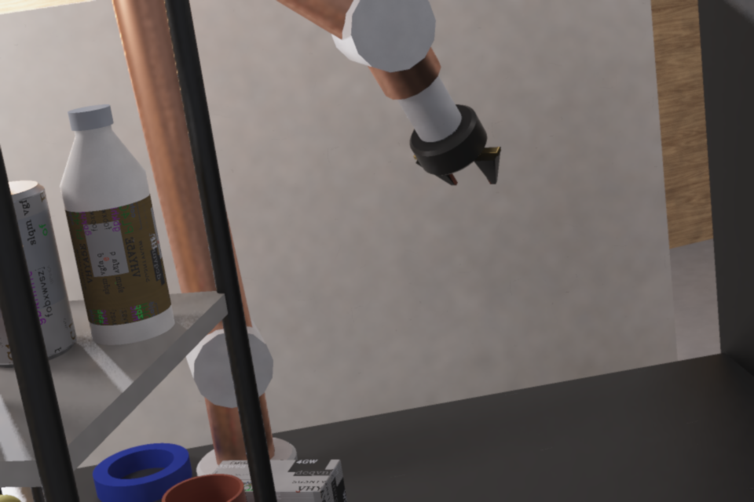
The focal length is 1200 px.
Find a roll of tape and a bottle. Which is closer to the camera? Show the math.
Roll of tape: at (137, 462), depth ≈ 141.5 cm
Bottle: at (114, 234), depth ≈ 84.8 cm
Compare the depths: 84.8 < 141.5
Closer to the camera: bottle
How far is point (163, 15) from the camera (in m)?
1.172
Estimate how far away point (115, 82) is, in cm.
156.9
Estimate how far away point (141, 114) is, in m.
1.205
